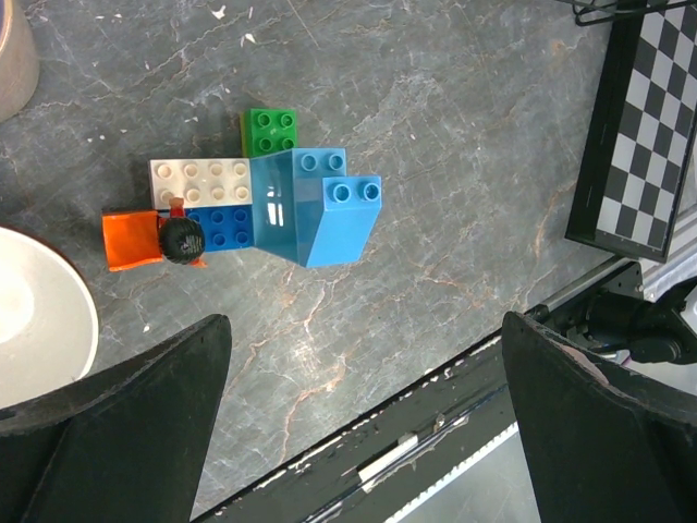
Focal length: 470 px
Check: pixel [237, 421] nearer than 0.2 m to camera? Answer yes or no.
no

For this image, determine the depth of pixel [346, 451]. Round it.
0.44 m

